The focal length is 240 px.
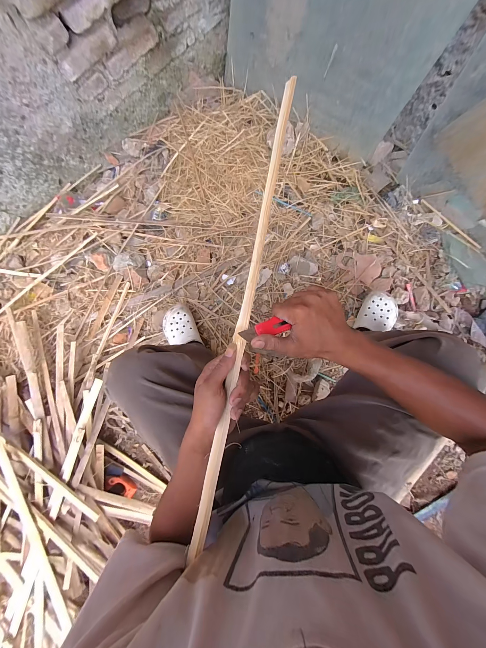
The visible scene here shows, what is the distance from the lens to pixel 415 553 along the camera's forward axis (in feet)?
0.773

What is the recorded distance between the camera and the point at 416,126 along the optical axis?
817 mm

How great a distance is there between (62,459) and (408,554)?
0.856 m

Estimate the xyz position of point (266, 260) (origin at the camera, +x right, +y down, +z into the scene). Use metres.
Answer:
(0.089, -0.236, 0.899)

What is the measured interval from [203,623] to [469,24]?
1.235 m

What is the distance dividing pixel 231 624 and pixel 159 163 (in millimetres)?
1236

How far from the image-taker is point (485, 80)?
0.603 metres

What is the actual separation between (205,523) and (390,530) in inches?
8.52

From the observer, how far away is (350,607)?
7.70 inches

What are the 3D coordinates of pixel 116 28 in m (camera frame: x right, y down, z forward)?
(-0.401, -0.938, 0.764)

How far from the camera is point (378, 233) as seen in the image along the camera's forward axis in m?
0.859

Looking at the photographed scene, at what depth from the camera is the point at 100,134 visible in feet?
2.958

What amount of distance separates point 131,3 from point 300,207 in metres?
0.825

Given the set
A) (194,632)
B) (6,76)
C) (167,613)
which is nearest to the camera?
(194,632)

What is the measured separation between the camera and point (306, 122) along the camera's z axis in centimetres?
87.5

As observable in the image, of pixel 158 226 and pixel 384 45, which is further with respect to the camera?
pixel 158 226

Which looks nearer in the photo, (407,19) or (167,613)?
(167,613)

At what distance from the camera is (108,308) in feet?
2.814

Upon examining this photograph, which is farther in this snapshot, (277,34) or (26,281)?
(26,281)

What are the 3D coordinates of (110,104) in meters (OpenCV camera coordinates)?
(-0.477, -0.792, 0.867)

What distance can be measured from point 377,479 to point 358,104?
103.0 centimetres

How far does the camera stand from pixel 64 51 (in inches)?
28.07

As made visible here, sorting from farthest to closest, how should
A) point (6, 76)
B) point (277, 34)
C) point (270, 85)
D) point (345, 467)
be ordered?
point (270, 85), point (277, 34), point (6, 76), point (345, 467)
